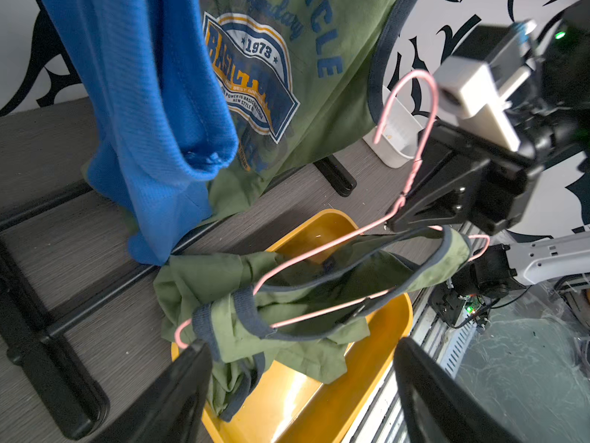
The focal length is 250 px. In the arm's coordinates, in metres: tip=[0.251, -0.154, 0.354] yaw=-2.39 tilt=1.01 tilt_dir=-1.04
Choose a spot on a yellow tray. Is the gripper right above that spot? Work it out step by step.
Yellow tray: at (295, 409)
Where the gripper would land: (240, 356)
Gap right in the picture ≈ 0.110 m
Gap up in the picture ≈ -0.066 m
Picture right, in the arm's axes = (cos(yaw), sin(yaw)) = (cos(-2.39), sin(-2.39)) = (-0.731, -0.683)
Picture up, in the arm's axes = (-sin(yaw), cos(yaw)) = (0.683, -0.731)
Move = gap right * picture right + gap up * picture up = 0.110 * (-0.731, -0.683) + (-0.066) * (0.683, -0.731) = (-0.125, -0.027) m
New position = tip + move = (0.251, -0.154) + (-0.125, -0.027) = (0.126, -0.181) m
Length of the move = sqrt((-0.125)^2 + (-0.027)^2) = 0.128 m
Lined up (within 0.02 m)? 0.128 >= 0.02, so no
